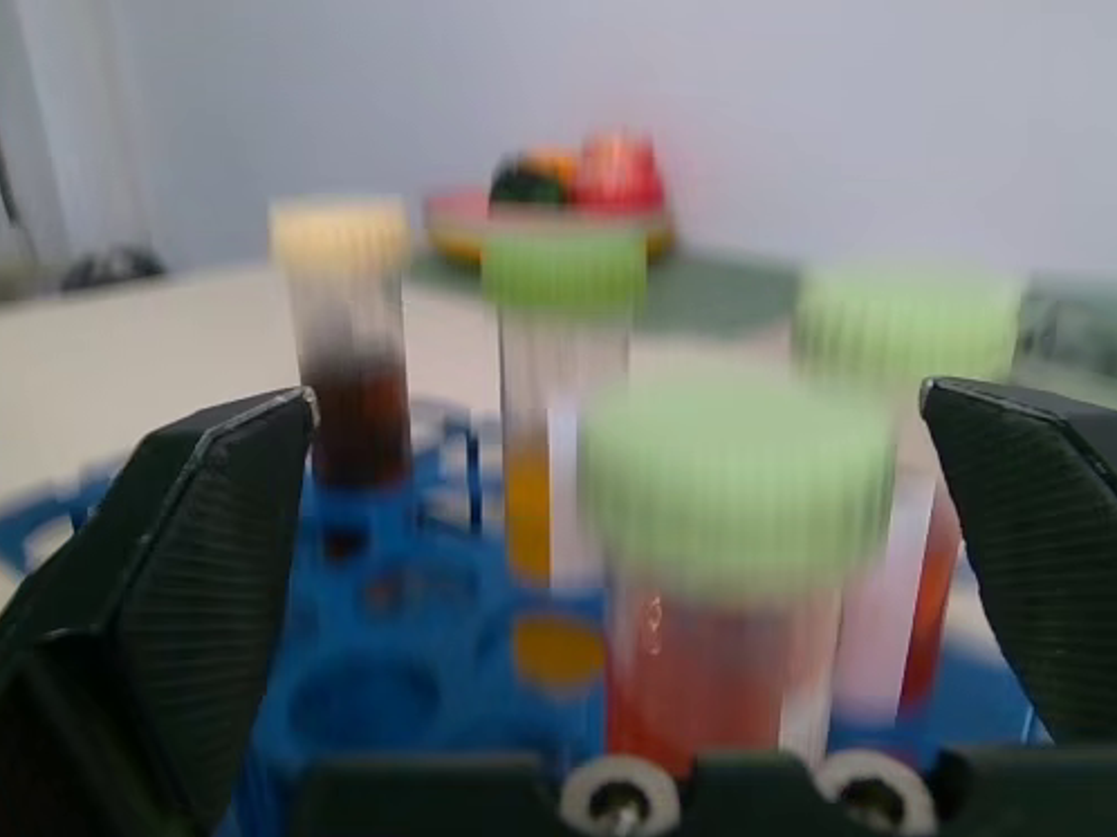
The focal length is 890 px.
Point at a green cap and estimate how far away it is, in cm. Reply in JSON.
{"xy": [745, 485], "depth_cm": 8.3}
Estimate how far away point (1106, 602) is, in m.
0.068
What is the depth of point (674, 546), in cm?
8.6
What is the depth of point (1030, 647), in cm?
8.0
